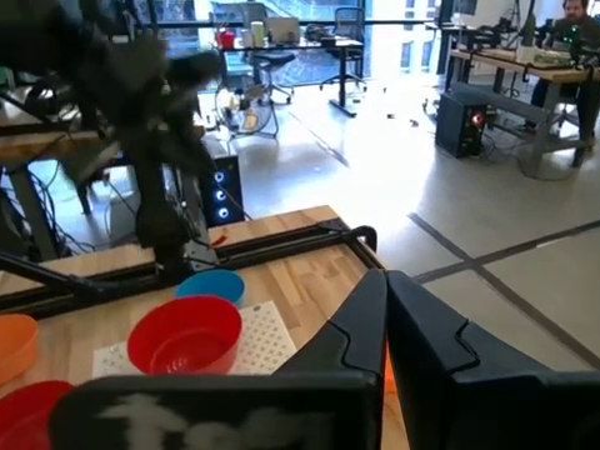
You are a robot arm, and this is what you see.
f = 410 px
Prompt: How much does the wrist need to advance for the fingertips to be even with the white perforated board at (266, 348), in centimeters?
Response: That'd be 30.6 centimeters.

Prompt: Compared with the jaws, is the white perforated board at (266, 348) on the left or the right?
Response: Left, I think.

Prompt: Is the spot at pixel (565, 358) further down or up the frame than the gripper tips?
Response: In the frame, the spot at pixel (565, 358) appears further down.

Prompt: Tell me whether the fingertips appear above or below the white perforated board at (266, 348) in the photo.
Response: In the photo, the fingertips are above the white perforated board at (266, 348).

